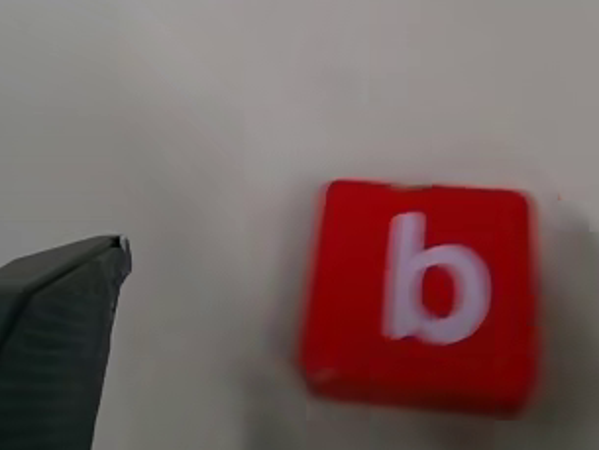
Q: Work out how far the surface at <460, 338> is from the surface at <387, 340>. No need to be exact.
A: 1 centimetre
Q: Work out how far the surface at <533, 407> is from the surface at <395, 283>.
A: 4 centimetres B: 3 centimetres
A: B
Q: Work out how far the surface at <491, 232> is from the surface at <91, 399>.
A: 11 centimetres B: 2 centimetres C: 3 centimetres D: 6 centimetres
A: D
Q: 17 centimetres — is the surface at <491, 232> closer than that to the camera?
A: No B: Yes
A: B
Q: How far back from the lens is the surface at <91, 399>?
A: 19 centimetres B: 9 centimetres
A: B
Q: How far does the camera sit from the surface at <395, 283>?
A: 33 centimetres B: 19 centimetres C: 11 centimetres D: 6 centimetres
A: C
